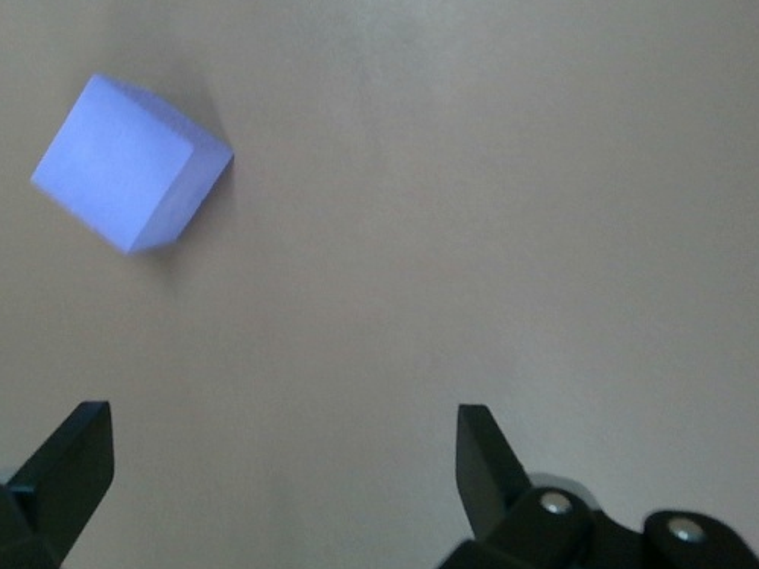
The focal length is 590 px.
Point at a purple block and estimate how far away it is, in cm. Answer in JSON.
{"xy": [130, 162], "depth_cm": 26.9}
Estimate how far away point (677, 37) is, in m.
0.287
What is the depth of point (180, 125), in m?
0.292
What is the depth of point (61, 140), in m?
0.273
